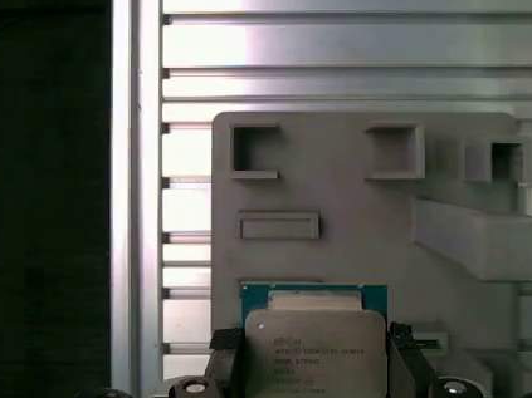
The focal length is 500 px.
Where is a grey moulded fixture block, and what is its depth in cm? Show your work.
Location: (499, 247)
Opposite edges: (471, 272), (480, 211)
Apparent size = √((480 − 471)² + (272 − 211)²) = 62 px
Real size ≈ 2.7 cm
Distance from the camera = focal length × real size ÷ apparent size = 500 × 2.7 ÷ 62 = 21.8 cm
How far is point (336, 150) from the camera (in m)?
0.355
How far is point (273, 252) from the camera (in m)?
0.351
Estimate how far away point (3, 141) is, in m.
1.190
